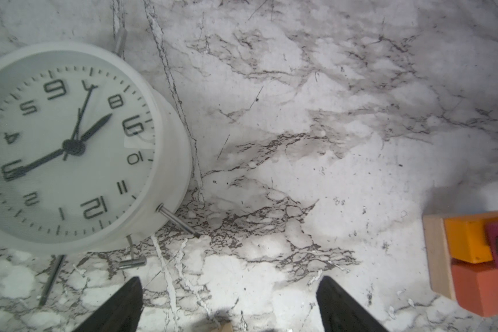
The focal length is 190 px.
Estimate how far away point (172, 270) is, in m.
0.146
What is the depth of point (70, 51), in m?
0.100
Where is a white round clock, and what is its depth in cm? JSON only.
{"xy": [67, 145], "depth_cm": 10.1}
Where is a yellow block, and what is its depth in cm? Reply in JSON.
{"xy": [458, 234], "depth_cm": 14.3}
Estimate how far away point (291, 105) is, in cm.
16.4
